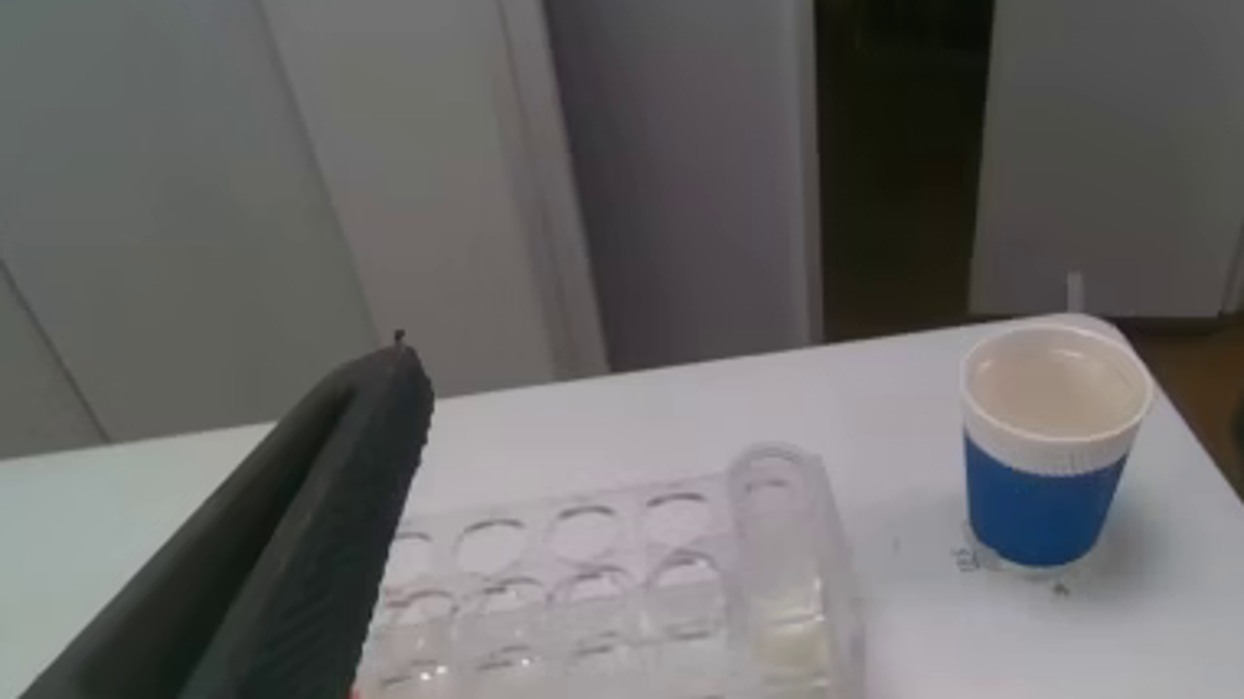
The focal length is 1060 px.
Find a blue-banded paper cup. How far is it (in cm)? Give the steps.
Pixel: (1059, 390)
Edges: (1059, 321), (1059, 566)
Span in the image = 566 - 321 = 245 px
True span: about 10.5 cm
Distance = focal length * true span / span in the image = 1060 * 10.5 / 245 = 45.4 cm
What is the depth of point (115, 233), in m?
1.262
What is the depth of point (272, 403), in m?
1.443
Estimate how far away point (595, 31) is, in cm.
120.1
